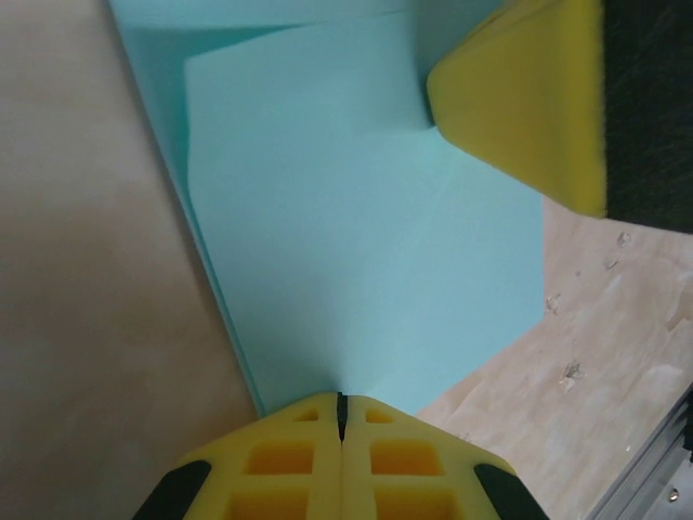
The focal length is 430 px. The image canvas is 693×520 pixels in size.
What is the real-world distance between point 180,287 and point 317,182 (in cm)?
3.2

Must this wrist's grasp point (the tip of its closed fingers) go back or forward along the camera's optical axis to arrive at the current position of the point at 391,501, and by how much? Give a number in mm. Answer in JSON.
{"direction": "back", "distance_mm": 35}

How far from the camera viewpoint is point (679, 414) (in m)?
0.26

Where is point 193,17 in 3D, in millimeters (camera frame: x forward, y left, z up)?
(64, 22, 37)

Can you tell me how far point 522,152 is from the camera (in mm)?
74

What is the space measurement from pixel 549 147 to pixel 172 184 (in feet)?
0.20

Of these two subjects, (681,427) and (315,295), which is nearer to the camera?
(315,295)

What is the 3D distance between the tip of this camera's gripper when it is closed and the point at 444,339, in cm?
3.8

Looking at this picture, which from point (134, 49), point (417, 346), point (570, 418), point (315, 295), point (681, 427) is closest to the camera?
point (134, 49)

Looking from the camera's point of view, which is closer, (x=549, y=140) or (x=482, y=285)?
(x=549, y=140)

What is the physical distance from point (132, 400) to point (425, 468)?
0.169 ft

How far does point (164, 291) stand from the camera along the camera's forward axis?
71mm

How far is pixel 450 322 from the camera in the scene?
11.5 cm

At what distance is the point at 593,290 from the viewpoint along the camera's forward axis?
159 millimetres

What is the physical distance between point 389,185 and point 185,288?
0.05 m

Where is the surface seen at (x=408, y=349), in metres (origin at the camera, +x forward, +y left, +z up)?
(0.108, -0.018, -0.022)

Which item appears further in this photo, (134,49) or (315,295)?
(315,295)

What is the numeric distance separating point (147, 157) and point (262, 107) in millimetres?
21

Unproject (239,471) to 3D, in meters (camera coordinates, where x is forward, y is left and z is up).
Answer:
(0.062, 0.015, -0.031)

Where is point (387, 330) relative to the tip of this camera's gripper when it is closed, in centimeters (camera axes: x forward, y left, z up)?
(0.9, -1.1, 1.8)

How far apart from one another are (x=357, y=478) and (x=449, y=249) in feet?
0.21

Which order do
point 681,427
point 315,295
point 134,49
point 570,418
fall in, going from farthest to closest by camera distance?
point 681,427
point 570,418
point 315,295
point 134,49

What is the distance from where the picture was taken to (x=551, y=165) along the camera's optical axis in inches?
2.72

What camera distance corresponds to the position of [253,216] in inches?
3.01

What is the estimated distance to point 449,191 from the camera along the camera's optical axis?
103 millimetres

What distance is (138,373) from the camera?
7.2 cm

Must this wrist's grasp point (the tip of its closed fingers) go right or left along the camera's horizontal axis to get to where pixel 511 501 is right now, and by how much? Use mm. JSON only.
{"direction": "right", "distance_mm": 22}
